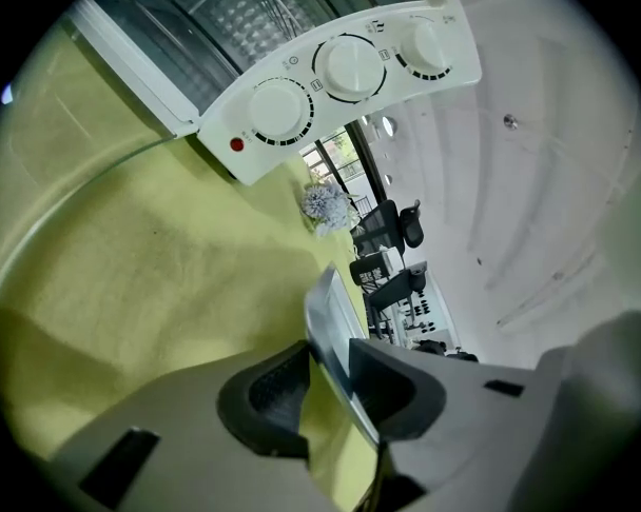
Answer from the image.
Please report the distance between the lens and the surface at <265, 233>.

193 mm

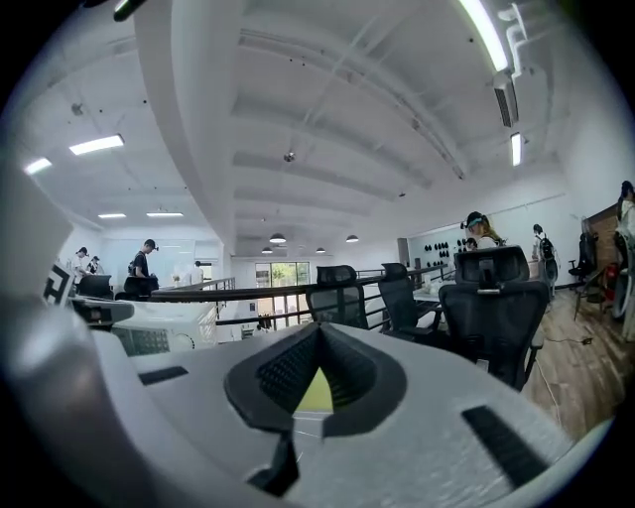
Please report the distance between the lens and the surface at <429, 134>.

2058 mm

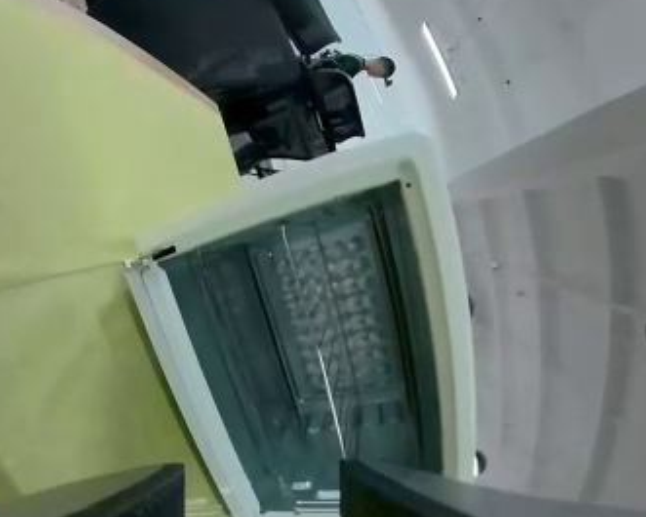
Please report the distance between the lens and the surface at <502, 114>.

3911 mm

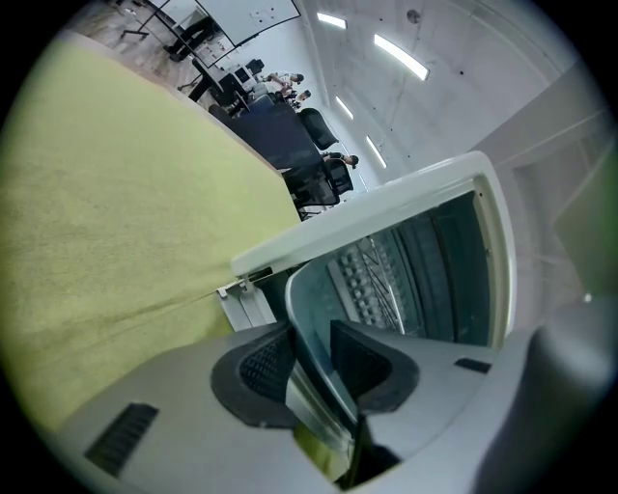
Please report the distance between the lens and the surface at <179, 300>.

87 mm

